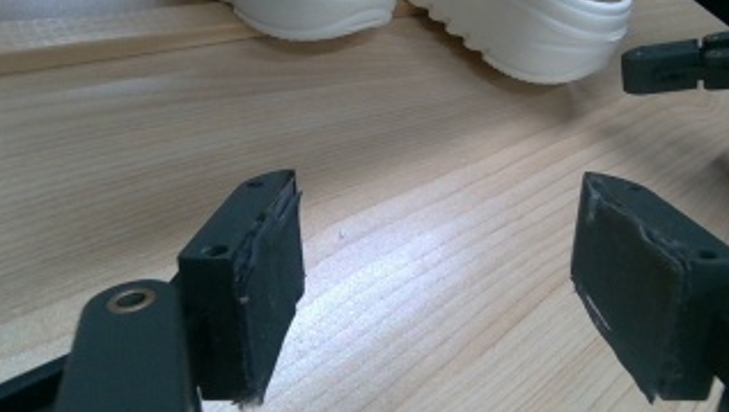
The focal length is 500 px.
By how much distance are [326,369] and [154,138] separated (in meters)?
0.117

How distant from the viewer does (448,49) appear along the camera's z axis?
30.8cm

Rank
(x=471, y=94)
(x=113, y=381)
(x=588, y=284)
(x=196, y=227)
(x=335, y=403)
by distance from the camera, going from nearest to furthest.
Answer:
(x=113, y=381), (x=588, y=284), (x=335, y=403), (x=196, y=227), (x=471, y=94)

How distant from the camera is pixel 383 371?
172 millimetres

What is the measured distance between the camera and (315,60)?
26.7 centimetres

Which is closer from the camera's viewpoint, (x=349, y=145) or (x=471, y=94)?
(x=349, y=145)

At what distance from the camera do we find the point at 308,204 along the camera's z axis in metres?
0.208

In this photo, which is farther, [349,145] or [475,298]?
[349,145]

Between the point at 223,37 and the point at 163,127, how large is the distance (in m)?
0.066

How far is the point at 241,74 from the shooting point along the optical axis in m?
0.246

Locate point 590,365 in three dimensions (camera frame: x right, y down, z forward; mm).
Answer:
(92, 65, 193)

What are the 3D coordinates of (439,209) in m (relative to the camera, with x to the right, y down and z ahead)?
(0.034, 0.002, 0.225)

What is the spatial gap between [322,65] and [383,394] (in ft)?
0.565

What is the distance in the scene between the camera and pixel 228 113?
0.227 meters

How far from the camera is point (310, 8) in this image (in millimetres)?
235

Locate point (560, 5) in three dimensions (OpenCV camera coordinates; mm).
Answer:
(102, -104, 250)

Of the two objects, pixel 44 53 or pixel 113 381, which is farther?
pixel 44 53

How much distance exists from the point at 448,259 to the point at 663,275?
13.6 cm

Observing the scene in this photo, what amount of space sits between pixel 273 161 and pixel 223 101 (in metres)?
0.039

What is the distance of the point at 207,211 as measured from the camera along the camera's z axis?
19.4 centimetres

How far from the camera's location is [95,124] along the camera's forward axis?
206 millimetres

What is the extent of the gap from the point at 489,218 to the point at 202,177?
126 mm

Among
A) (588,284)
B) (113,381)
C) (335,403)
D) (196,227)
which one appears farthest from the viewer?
(196,227)
